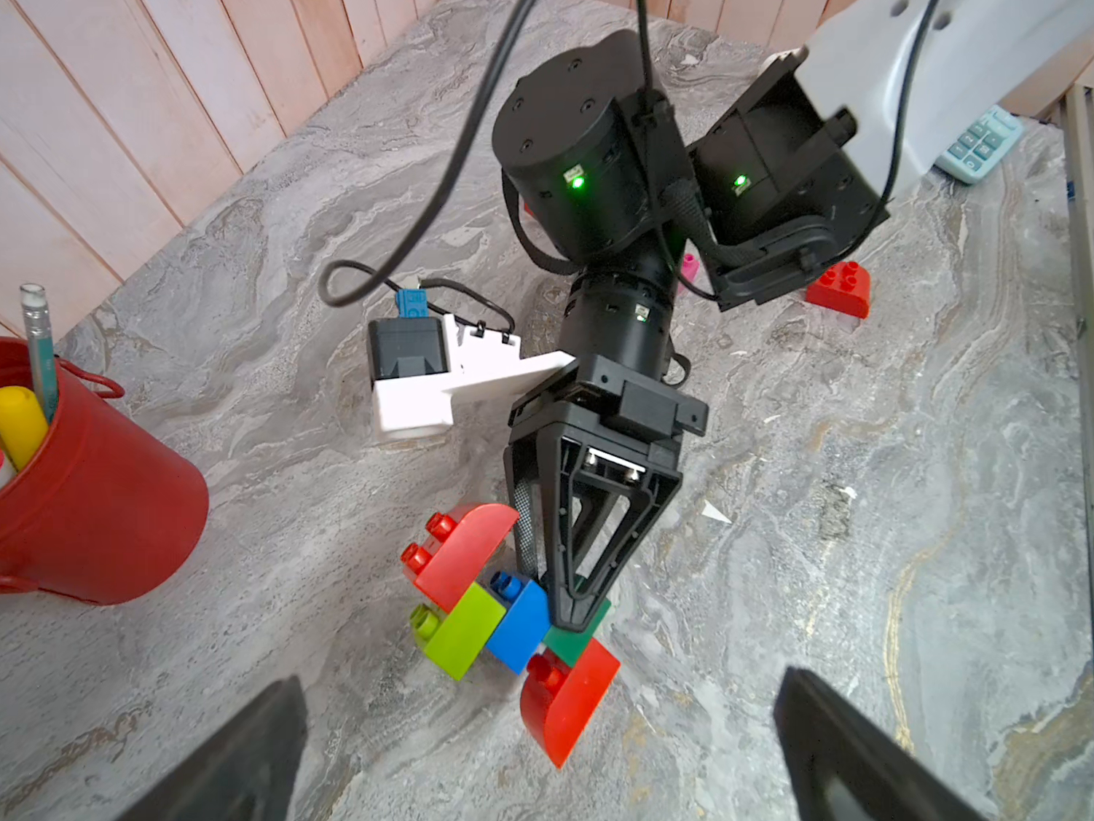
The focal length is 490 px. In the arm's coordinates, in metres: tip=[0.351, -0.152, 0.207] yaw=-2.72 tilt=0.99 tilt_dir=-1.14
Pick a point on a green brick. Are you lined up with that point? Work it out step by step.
Green brick: at (573, 643)
Going straight down, the gripper lands at: (546, 708)
Gap right in the image: about 0.013 m
Gap up in the image: about 0.024 m
Image right, in the arm's axes = (cos(yaw), sin(yaw)) = (cos(-2.72), sin(-2.72)) = (-0.912, -0.409)
Image up, in the arm's axes = (-sin(yaw), cos(yaw)) = (0.409, -0.912)
Move = gap right * image right + gap up * image up = 0.013 * (-0.912, -0.409) + 0.024 * (0.409, -0.912) = (-0.002, -0.027) m
Goal = tip + move = (0.351, -0.152) + (-0.002, -0.027) = (0.349, -0.179) m
Length of the move = sqrt((-0.002)^2 + (-0.027)^2) = 0.027 m
Lined up (within 0.02 m)? 0.027 >= 0.02, so no
